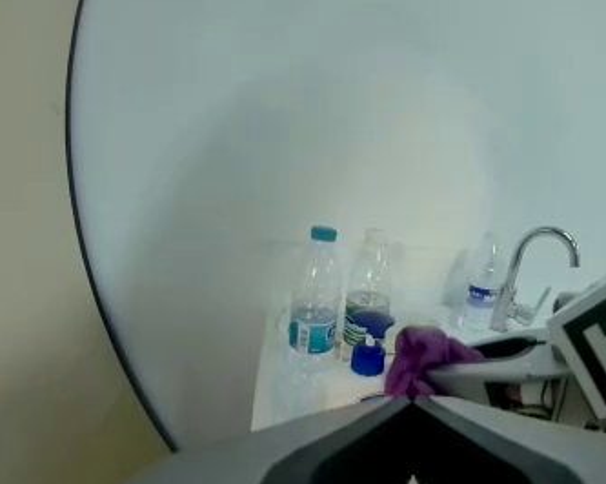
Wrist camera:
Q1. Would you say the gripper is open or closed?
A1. The gripper looks closed around a purple cloth.

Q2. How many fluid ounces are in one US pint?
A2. There are 16 US fluid ounces in one US pint.

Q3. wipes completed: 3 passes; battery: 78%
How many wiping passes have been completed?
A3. 3 passes have been completed.

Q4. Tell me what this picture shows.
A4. A gripper holds a purple cloth over a white counter with clear plastic bottles, a small blue object and a silver tap.

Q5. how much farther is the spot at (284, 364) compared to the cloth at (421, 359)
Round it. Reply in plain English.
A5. The front-to-back separation from the cloth at (421, 359) back to the spot at (284, 364) is 20 cm.

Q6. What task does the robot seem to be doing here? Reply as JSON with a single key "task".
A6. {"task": "wiping or tidying a counter with a cloth"}

